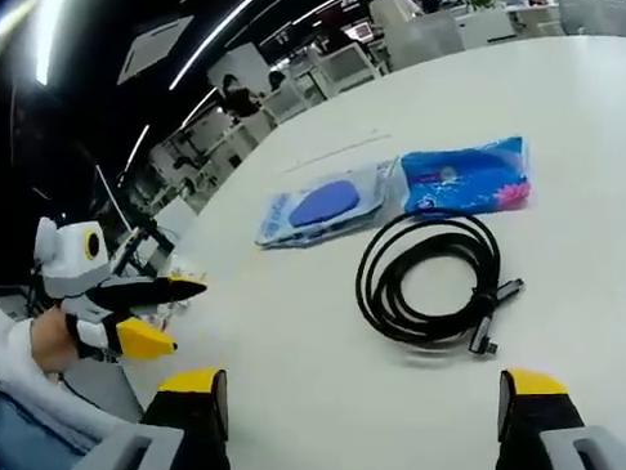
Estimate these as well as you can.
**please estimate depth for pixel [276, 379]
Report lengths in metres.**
Around 0.224 m.

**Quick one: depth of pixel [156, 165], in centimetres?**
Around 489.6 cm.

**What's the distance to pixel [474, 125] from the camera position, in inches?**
Around 12.5 in.

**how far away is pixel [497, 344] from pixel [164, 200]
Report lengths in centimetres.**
Around 601.0 cm.

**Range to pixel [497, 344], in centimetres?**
Around 13.2 cm.

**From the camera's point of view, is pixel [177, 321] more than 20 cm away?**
Yes.

